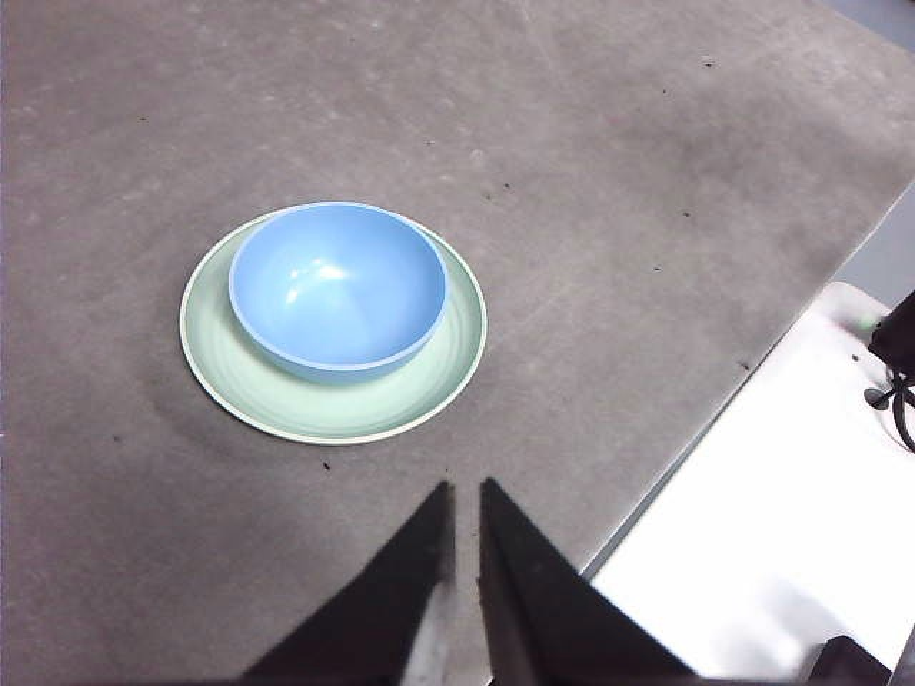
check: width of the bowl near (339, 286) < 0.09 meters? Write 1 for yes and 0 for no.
0
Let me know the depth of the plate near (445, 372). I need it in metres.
0.435 meters
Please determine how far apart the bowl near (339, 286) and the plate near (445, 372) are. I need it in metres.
0.103 meters
